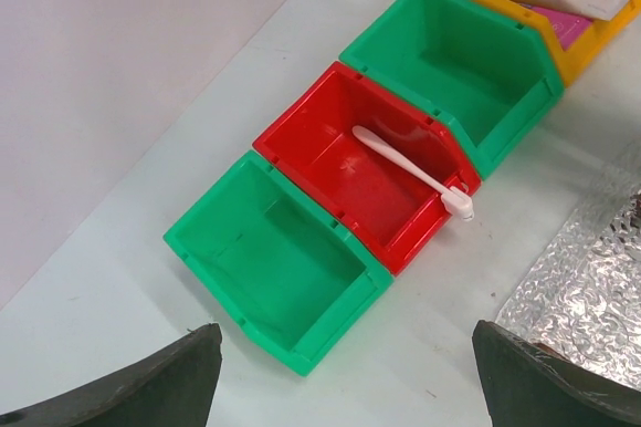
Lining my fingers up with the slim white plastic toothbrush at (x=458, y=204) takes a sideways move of 8.8 cm right.
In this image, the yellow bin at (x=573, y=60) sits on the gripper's right.
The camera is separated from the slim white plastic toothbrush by 36.4 cm.
